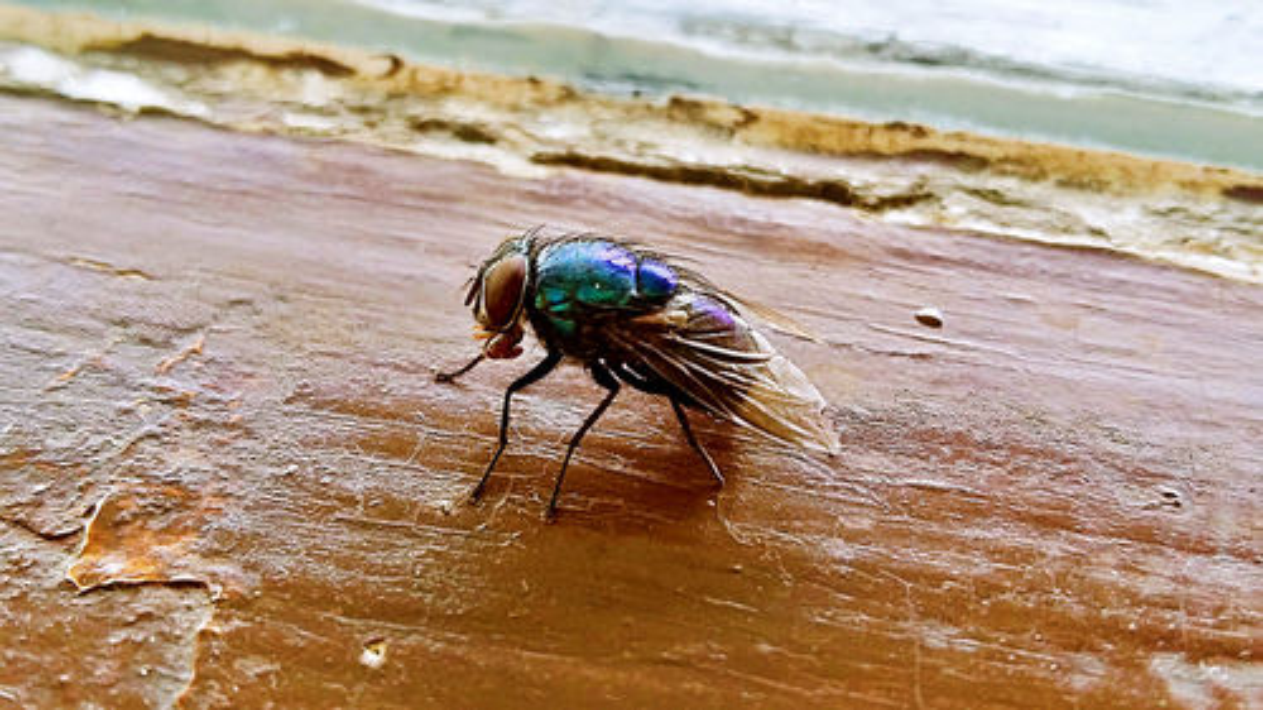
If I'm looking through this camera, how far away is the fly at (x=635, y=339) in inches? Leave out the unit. 2.0
